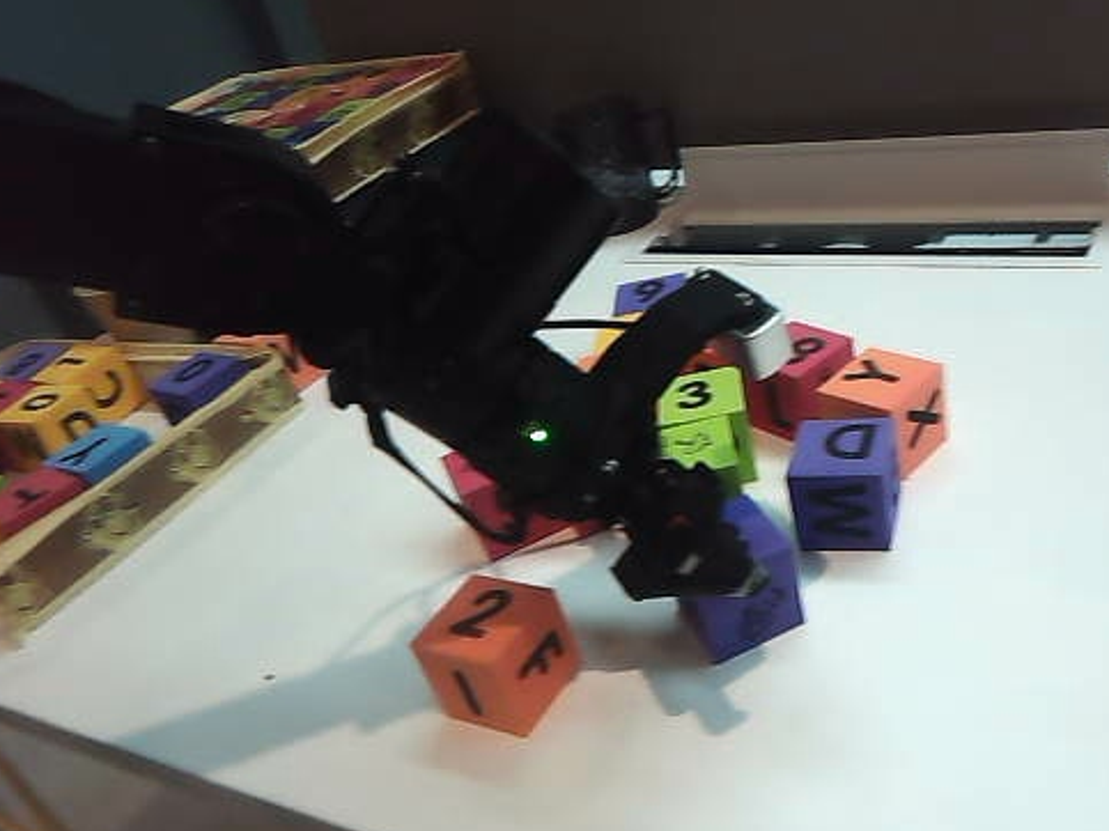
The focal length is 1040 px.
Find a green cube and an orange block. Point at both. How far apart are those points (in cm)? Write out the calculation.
Green cube: pixel (710, 393), depth ≈ 60.3 cm
Orange block: pixel (885, 382), depth ≈ 57.2 cm
Offset in the image plane ≈ 9.6 cm
Depth offset = 60.3 − 57.2 = 3.1 cm
Total distance = √(offset in the image plane² + depth offset²) = √(9.6² + 3.1²) = 10.1 cm
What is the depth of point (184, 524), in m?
0.707
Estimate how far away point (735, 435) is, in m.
0.588
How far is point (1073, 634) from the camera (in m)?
0.470
